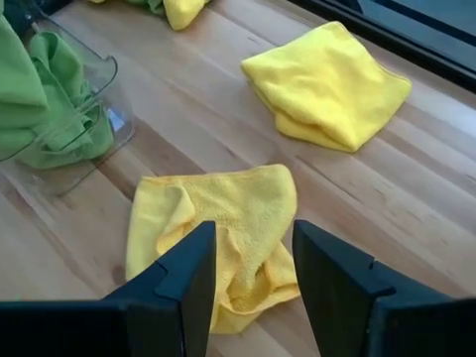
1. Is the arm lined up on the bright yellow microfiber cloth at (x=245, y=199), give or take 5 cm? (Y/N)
N
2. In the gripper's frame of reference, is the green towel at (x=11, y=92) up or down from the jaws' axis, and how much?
up 2.8 cm
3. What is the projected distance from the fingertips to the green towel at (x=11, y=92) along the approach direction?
about 20.4 cm
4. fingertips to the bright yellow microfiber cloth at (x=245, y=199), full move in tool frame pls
right 0.9 cm; down 9.8 cm; forward 24.8 cm
